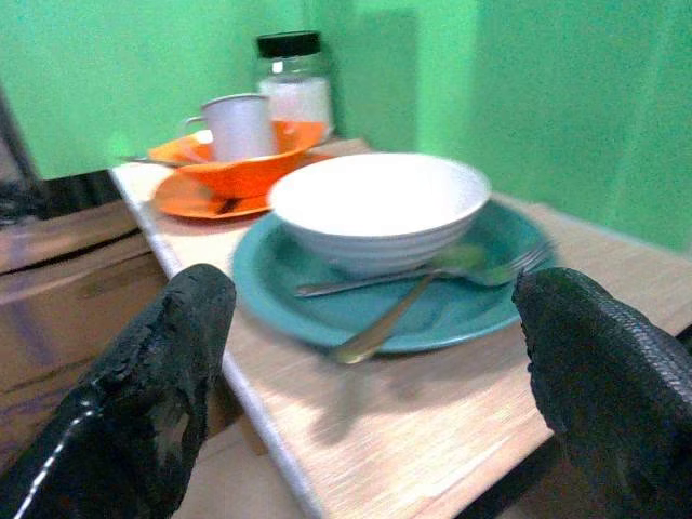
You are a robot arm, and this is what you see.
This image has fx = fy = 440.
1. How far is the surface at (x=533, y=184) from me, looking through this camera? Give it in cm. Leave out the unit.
40.6
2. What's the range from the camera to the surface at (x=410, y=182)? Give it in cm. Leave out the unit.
35.4
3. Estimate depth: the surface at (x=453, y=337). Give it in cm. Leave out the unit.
21.8
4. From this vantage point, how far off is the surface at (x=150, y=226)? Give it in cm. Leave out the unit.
43.7
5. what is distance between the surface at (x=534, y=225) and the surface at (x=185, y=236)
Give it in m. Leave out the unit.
0.300
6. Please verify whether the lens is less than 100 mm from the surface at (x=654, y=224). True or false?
false
